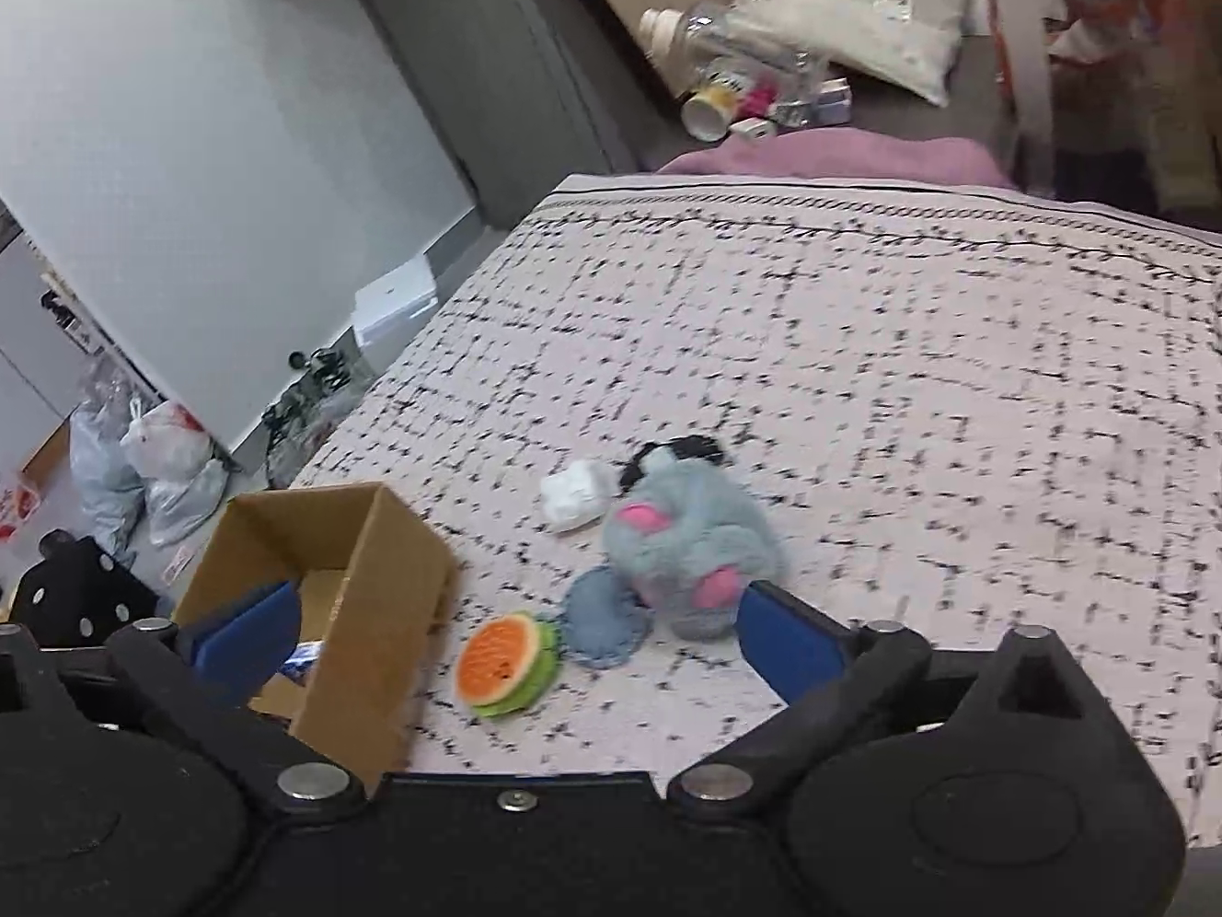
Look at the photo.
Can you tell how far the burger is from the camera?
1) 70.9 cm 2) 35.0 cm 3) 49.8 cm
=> 2)
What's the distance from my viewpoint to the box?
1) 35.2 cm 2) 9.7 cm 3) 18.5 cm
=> 1)
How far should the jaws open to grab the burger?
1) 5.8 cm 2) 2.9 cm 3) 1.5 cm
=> 1)
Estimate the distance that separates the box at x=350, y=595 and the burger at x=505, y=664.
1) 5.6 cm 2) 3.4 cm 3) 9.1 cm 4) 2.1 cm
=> 3)
